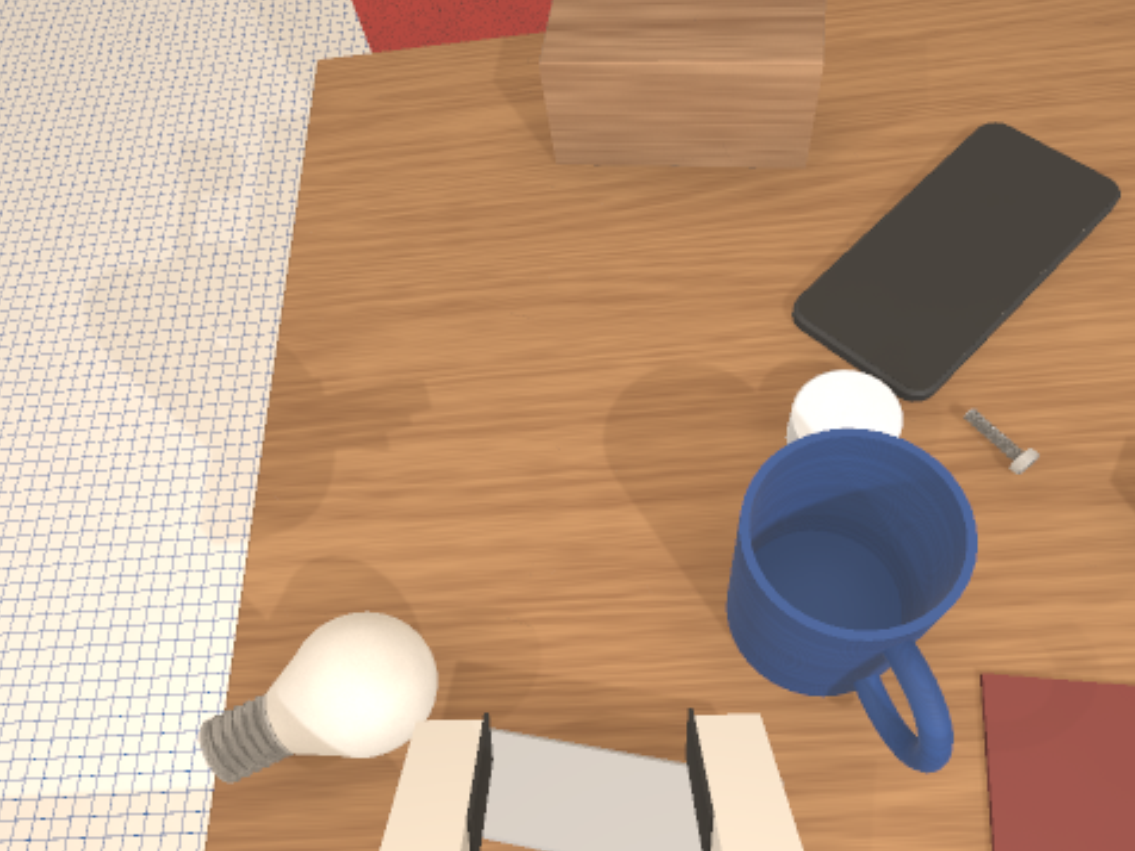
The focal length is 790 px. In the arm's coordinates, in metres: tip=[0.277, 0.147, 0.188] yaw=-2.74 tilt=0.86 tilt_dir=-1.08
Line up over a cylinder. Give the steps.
Cylinder: pixel (845, 406)
Spot straight below the gripper: (638, 802)
Error right in the image ≈ 0.090 m
Error up in the image ≈ 0.154 m
Image right, in the arm's axes = (cos(yaw), sin(yaw)) = (cos(-2.74), sin(-2.74)) = (-0.920, -0.391)
Image up, in the arm's axes = (-sin(yaw), cos(yaw)) = (0.391, -0.920)
Move = error right × image right + error up × image up = 0.090 × (-0.920, -0.391) + 0.154 × (0.391, -0.920) = (-0.023, -0.177) m
New position = tip + move = (0.277, 0.147) + (-0.023, -0.177) = (0.254, -0.030) m
Length of the move = √((-0.023)² + (-0.177)²) = 0.178 m
Lined up before moving (within 0.02 m)? 0.178 ≥ 0.02, so no
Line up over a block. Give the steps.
Block: pixel (594, 804)
Spot straight below the gripper: (638, 802)
Error right in the image ≈ -0.014 m
Error up in the image ≈ 0.000 m
Image right, in the arm's axes = (cos(yaw), sin(yaw)) = (cos(-2.74), sin(-2.74)) = (-0.920, -0.391)
Image up, in the arm's axes = (-sin(yaw), cos(yaw)) = (0.391, -0.920)
Move = error right × image right + error up × image up = -0.014 × (-0.920, -0.391) + 0.000 × (0.391, -0.920) = (0.013, 0.005) m
New position = tip + move = (0.277, 0.147) + (0.013, 0.005) = (0.290, 0.152) m
Length of the move = √(0.013² + 0.005²) = 0.014 m
Lined up before moving (within 0.02 m)? 0.014 < 0.02, so yes
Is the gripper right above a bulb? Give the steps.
Bulb: pixel (330, 699)
Spot straight below the gripper: (638, 802)
Error right in the image ≈ -0.103 m
Error up in the image ≈ 0.035 m
Image right, in the arm's axes = (cos(yaw), sin(yaw)) = (cos(-2.74), sin(-2.74)) = (-0.920, -0.391)
Image up, in the arm's axes = (-sin(yaw), cos(yaw)) = (0.391, -0.920)
Move = error right × image right + error up × image up = -0.103 × (-0.920, -0.391) + 0.035 × (0.391, -0.920) = (0.108, 0.008) m
New position = tip + move = (0.277, 0.147) + (0.108, 0.008) = (0.385, 0.155) m
Length of the move = √(0.108² + 0.008²) = 0.108 m
Lined up (within 0.02 m)? 0.108 ≥ 0.02, so no
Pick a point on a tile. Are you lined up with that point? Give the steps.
Tile: pixel (1100, 790)
Spot straight below the gripper: (638, 802)
Error right in the image ≈ 0.162 m
Error up in the image ≈ 0.002 m
Image right, in the arm's axes = (cos(yaw), sin(yaw)) = (cos(-2.74), sin(-2.74)) = (-0.920, -0.391)
Image up, in the arm's axes = (-sin(yaw), cos(yaw)) = (0.391, -0.920)
Move = error right × image right + error up × image up = 0.162 × (-0.920, -0.391) + 0.002 × (0.391, -0.920) = (-0.148, -0.065) m
New position = tip + move = (0.277, 0.147) + (-0.148, -0.065) = (0.129, 0.082) m
Length of the move = √((-0.148)² + (-0.065)²) = 0.162 m
Lined up (within 0.02 m)? 0.162 ≥ 0.02, so no
